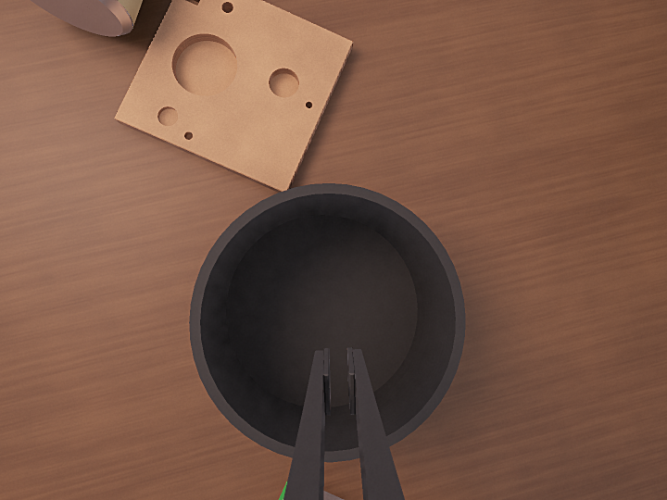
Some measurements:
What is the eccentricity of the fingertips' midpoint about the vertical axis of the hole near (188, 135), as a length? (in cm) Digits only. 14.0
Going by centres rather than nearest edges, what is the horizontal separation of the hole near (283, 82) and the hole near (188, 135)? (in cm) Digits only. 6.6
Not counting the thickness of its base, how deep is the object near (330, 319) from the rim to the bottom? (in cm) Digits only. 6.4
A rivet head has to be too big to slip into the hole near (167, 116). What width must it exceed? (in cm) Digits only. 1.2
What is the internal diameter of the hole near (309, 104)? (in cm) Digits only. 0.4
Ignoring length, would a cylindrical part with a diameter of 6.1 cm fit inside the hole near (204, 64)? no
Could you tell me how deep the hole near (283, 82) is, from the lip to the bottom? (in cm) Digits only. 0.7
